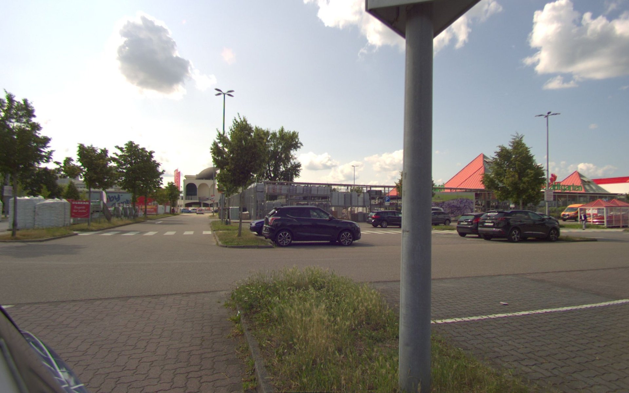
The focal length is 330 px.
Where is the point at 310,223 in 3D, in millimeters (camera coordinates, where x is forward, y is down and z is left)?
(12965, 1077, -37)

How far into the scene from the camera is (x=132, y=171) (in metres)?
31.8

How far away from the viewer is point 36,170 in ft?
43.7

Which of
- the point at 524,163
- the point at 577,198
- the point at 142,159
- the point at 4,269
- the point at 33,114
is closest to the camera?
the point at 4,269

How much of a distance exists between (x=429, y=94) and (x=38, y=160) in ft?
52.2

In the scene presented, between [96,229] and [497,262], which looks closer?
[497,262]

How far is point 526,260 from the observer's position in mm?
9886

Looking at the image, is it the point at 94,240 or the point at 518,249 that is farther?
the point at 94,240

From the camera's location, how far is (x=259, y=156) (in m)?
15.6

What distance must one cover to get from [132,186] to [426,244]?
28.8m

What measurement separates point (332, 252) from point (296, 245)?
102 inches

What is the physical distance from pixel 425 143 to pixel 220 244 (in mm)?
11842

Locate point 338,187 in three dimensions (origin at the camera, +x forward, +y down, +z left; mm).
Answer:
(42887, -987, -3786)

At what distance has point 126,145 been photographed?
32846mm

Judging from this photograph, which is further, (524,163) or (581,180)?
(581,180)

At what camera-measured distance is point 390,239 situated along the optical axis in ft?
57.9

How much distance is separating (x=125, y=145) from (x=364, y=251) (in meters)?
30.2

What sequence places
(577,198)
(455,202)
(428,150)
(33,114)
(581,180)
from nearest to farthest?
(428,150) < (33,114) < (455,202) < (577,198) < (581,180)

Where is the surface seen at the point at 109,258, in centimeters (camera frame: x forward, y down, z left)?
(915, 173, 559)

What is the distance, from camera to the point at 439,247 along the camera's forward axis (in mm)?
13549

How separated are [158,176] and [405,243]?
93.2 feet

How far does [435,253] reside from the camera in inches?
443

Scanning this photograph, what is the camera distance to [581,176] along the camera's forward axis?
2902 inches
